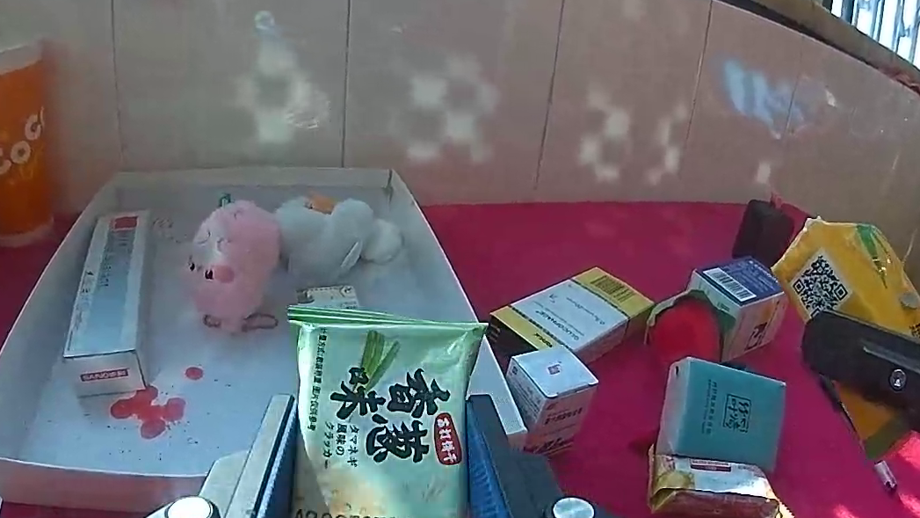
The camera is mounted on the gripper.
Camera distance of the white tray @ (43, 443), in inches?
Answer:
I'd say 9.1 inches.
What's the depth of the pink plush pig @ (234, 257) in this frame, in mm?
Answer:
The pink plush pig @ (234, 257) sits about 307 millimetres away.
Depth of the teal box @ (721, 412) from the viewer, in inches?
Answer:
Roughly 9.1 inches.
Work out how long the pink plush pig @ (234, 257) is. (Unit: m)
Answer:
It's 0.078 metres long.
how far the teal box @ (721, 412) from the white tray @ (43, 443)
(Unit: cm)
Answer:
I'd say 35.0 centimetres.
